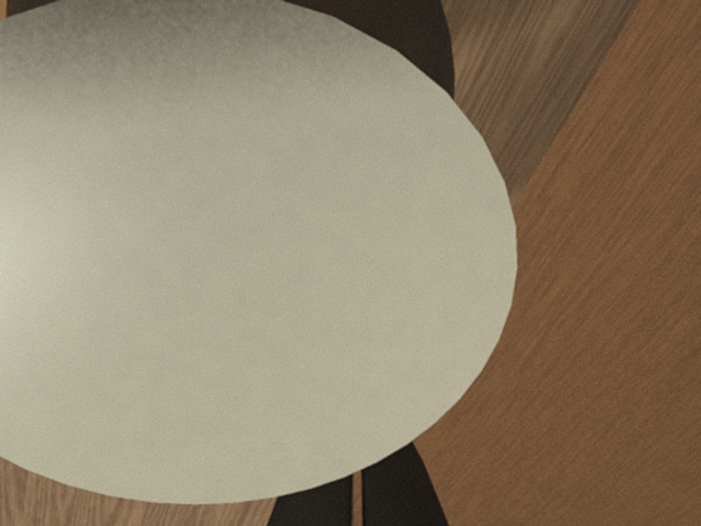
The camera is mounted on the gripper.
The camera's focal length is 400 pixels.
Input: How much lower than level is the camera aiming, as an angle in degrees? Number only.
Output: 57
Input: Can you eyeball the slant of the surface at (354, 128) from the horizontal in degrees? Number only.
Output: 0
